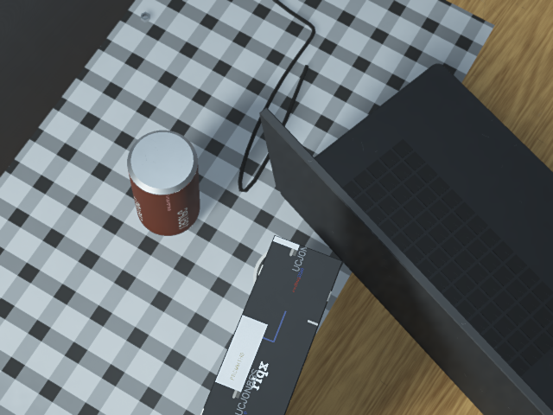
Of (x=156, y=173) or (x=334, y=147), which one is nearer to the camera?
(x=156, y=173)

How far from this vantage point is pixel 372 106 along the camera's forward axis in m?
1.073

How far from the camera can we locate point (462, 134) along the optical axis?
105.3 centimetres

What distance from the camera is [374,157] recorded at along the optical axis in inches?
40.84

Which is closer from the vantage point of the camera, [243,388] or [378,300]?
[243,388]

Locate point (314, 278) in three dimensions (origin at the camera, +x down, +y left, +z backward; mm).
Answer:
(51, -28, -698)

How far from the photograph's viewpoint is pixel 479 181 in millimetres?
1034

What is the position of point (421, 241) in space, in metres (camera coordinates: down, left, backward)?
(0.035, -0.150, -1.004)

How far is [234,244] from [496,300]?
274 mm

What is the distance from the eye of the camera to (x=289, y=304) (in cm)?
69.0

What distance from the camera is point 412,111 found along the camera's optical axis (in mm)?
1060

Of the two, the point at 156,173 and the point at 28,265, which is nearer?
the point at 156,173

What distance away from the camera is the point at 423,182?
1.030 meters

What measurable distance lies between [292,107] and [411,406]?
345 mm

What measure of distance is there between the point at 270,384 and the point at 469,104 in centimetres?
51.2

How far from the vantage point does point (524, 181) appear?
3.402 feet

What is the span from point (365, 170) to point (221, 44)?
222 mm
